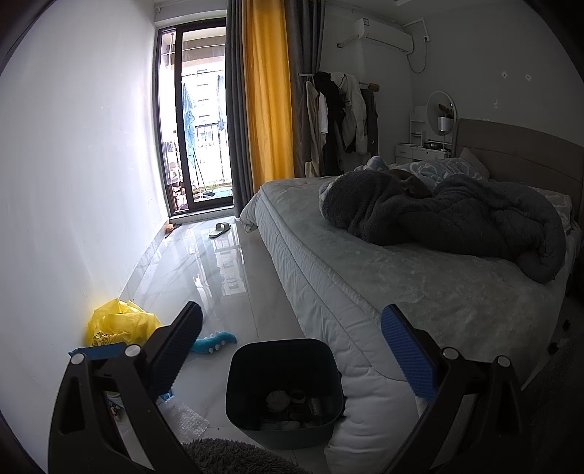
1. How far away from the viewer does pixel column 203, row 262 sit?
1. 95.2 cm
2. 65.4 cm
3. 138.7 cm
3
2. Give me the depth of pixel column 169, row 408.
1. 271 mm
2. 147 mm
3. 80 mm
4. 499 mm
4
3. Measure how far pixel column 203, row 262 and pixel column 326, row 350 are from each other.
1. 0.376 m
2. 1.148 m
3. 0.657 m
2
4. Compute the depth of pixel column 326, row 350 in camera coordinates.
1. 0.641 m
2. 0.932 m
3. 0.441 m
3
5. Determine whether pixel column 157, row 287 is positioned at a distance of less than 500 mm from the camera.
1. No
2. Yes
1
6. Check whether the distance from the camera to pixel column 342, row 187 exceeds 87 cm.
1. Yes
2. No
2
